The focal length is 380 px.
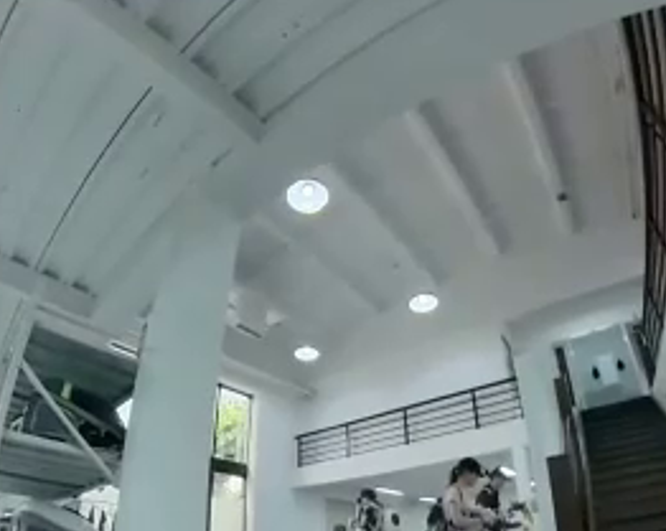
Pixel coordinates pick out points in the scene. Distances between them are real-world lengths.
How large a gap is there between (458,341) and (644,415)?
3.907 metres

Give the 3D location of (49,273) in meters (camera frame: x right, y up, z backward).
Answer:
(-2.097, 0.082, -2.663)

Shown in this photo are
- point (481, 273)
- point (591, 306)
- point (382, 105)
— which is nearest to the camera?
point (382, 105)

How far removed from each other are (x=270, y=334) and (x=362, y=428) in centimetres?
291.5

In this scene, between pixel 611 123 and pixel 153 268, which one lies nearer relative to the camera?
pixel 153 268

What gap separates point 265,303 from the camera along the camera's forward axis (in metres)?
7.764

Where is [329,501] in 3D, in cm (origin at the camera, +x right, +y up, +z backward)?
(-19.4, -557.5, -801.8)

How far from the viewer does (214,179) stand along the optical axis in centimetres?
199.4

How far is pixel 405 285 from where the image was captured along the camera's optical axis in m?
8.318

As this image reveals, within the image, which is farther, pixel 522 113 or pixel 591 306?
pixel 591 306

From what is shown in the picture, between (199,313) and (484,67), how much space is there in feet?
4.816

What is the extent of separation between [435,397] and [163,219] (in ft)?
20.844

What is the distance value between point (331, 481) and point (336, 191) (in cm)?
578.8

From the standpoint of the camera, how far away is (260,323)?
7409mm

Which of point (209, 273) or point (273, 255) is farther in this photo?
point (273, 255)

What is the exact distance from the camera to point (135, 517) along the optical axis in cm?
100.0

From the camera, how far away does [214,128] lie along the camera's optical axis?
1.744m

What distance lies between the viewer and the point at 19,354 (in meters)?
1.157

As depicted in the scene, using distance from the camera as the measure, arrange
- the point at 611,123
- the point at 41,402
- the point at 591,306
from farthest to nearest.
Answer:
the point at 591,306, the point at 611,123, the point at 41,402

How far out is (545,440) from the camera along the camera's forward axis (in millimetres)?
2058

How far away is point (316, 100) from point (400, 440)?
22.670 ft

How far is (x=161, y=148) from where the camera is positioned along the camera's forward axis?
2031 mm

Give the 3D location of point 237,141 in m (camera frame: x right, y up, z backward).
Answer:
(-0.418, 0.562, -1.791)
